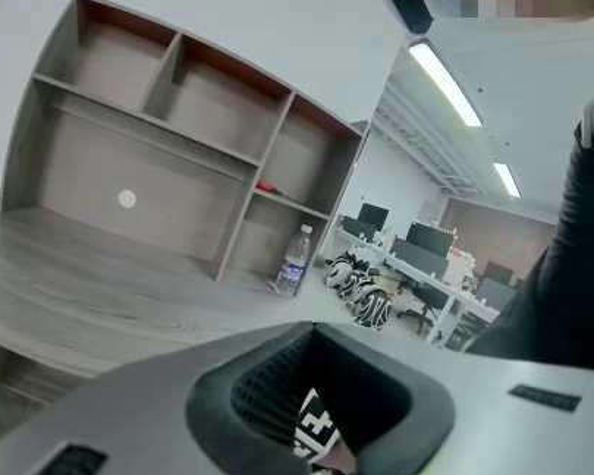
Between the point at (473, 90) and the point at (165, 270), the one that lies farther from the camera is the point at (473, 90).
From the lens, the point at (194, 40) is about fifteen inches away.
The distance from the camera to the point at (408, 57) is seventy-two inches.
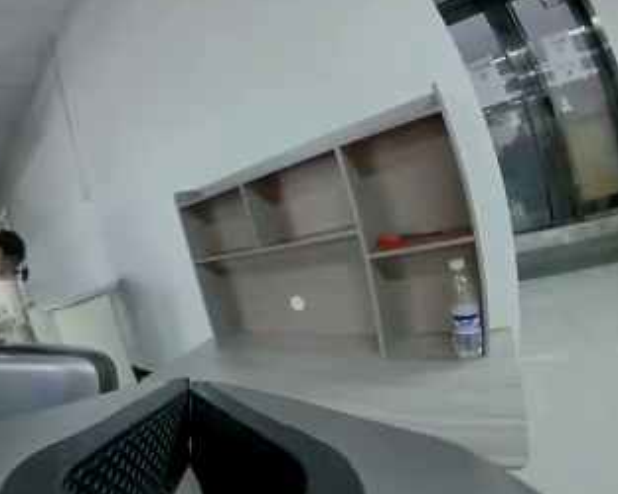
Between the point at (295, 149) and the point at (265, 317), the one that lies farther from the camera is the point at (265, 317).
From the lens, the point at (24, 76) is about fifty-eight inches away.
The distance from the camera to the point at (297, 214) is thirty-nine inches.
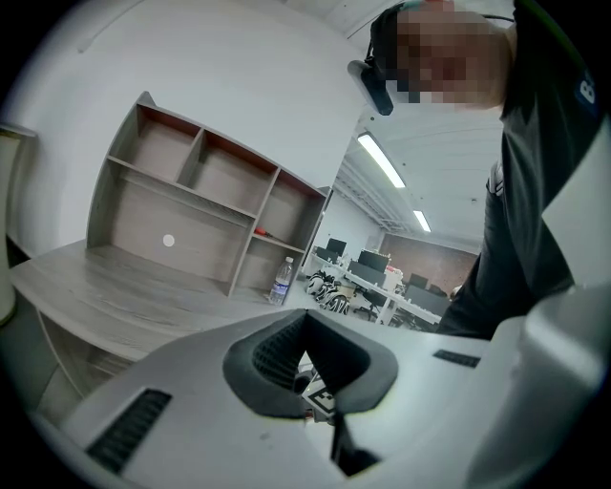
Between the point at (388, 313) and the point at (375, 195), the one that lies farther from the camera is the point at (375, 195).
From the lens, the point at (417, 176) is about eighty-eight inches away.
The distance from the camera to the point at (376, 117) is sixty inches.
